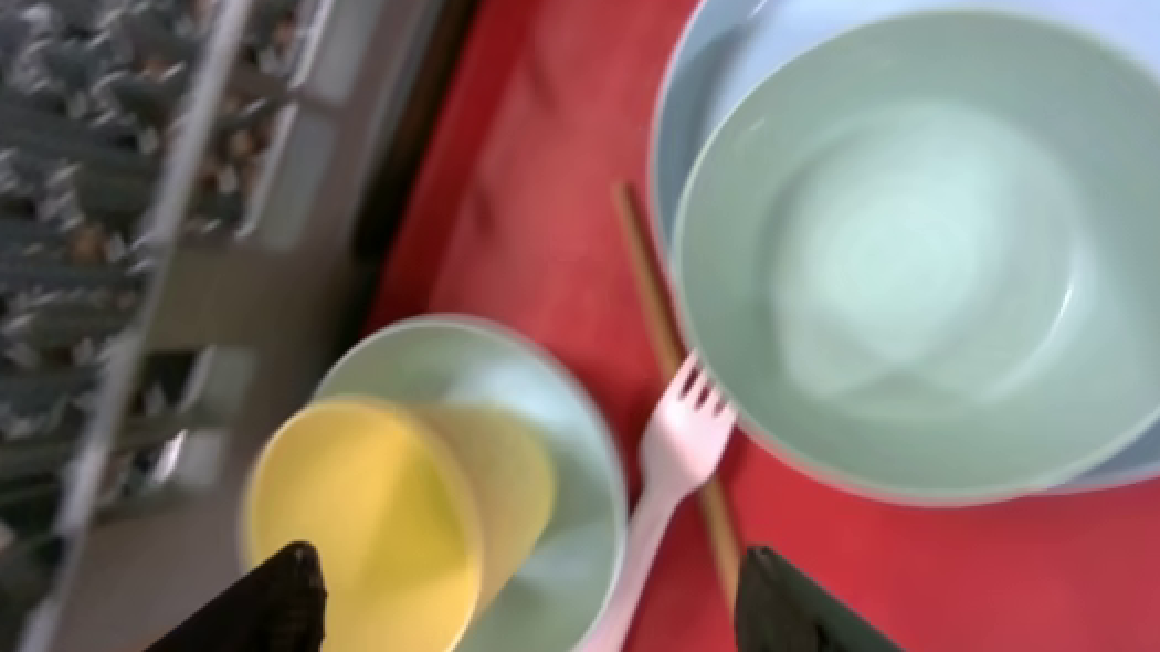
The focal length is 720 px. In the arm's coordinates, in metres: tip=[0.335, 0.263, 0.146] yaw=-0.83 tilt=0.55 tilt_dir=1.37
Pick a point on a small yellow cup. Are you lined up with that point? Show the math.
Small yellow cup: pixel (354, 480)
Going straight down, the gripper lands at: (684, 427)
Gap right in the picture ≈ -0.082 m
Gap up in the picture ≈ -0.011 m
Picture right, in the arm's axes = (cos(yaw), sin(yaw)) = (cos(-0.83), sin(-0.83)) = (0.675, -0.738)
Picture up, in the arm's axes = (-sin(yaw), cos(yaw)) = (0.738, 0.675)
Move = gap right × picture right + gap up × picture up = -0.082 × (0.675, -0.738) + (-0.011) × (0.738, 0.675) = (-0.063, 0.053) m
Target = tip + move = (0.335, 0.263) + (-0.063, 0.053) = (0.272, 0.316) m
Distance to move = √((-0.063)² + 0.053²) = 0.082 m
Lined up (within 0.02 m)? 0.082 ≥ 0.02, so no
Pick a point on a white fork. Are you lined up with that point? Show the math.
White fork: pixel (694, 418)
Going straight down, the gripper lands at: (684, 427)
Gap right in the picture ≈ 0.003 m
Gap up in the picture ≈ 0.004 m
Picture right, in the arm's axes = (cos(yaw), sin(yaw)) = (cos(-0.83), sin(-0.83)) = (0.675, -0.738)
Picture up, in the arm's axes = (-sin(yaw), cos(yaw)) = (0.738, 0.675)
Move = gap right × picture right + gap up × picture up = 0.003 × (0.675, -0.738) + 0.004 × (0.738, 0.675) = (0.005, 0.000) m
Target = tip + move = (0.335, 0.263) + (0.005, 0.000) = (0.340, 0.263) m
Distance to move = √(0.005² + 0.000²) = 0.005 m
Lined up (within 0.02 m)? 0.005 < 0.02, so yes
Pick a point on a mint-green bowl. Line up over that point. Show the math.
Mint-green bowl: pixel (955, 242)
Going straight down, the gripper lands at: (684, 427)
Gap right in the picture ≈ 0.078 m
Gap up in the picture ≈ 0.059 m
Picture right, in the arm's axes = (cos(yaw), sin(yaw)) = (cos(-0.83), sin(-0.83)) = (0.675, -0.738)
Picture up, in the arm's axes = (-sin(yaw), cos(yaw)) = (0.738, 0.675)
Move = gap right × picture right + gap up × picture up = 0.078 × (0.675, -0.738) + 0.059 × (0.738, 0.675) = (0.096, -0.018) m
Target = tip + move = (0.335, 0.263) + (0.096, -0.018) = (0.431, 0.245) m
Distance to move = √(0.096² + (-0.018)²) = 0.098 m
Already lined up (within 0.02 m)? 0.098 ≥ 0.02, so no
